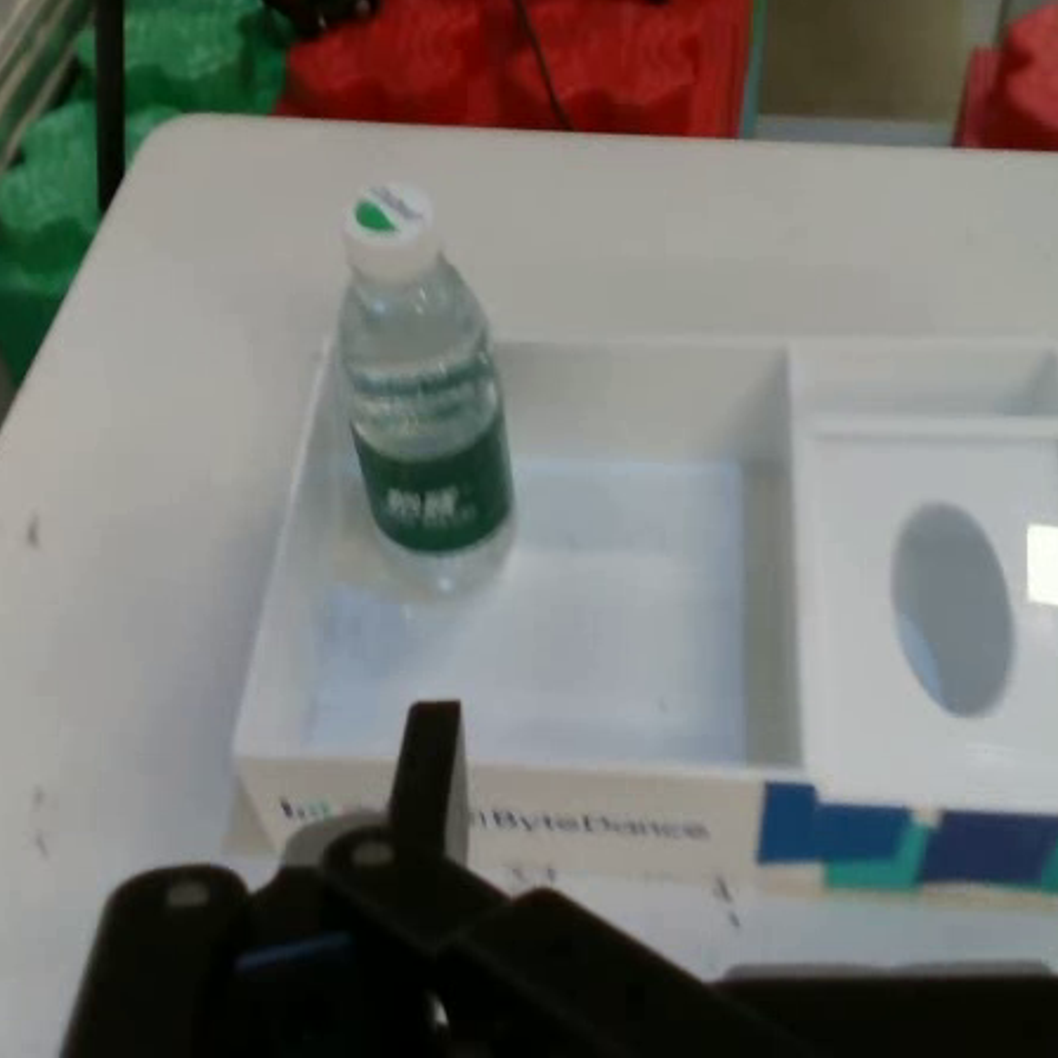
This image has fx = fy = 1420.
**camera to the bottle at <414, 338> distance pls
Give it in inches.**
19.6 in.

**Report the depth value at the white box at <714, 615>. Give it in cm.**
59.2 cm.

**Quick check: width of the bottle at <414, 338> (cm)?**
5.6 cm.

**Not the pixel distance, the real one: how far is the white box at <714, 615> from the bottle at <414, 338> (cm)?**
18.3 cm.

